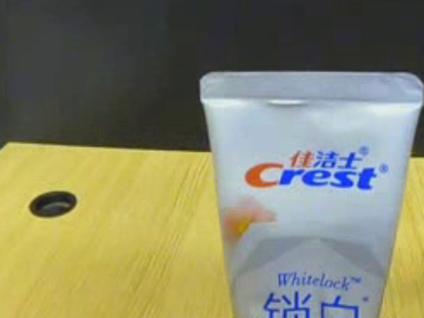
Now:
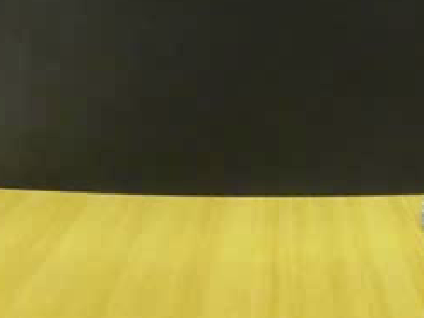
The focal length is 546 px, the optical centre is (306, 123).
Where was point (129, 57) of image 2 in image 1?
[276, 25]
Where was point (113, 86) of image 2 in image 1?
[257, 53]
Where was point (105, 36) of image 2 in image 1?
[253, 5]
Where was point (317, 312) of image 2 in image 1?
out of view
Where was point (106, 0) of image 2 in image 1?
out of view
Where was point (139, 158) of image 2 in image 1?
hidden
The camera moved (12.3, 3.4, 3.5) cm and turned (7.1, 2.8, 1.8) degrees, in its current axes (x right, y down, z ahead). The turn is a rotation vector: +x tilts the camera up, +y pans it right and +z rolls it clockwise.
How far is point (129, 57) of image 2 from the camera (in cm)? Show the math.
In image 1: (276, 25)
Lens distortion: too large to triangulate
Depth by eye ~ 54.9 cm
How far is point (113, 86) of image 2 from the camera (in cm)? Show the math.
In image 1: (257, 53)
Lens distortion: too large to triangulate
Depth by eye ~ 56.2 cm
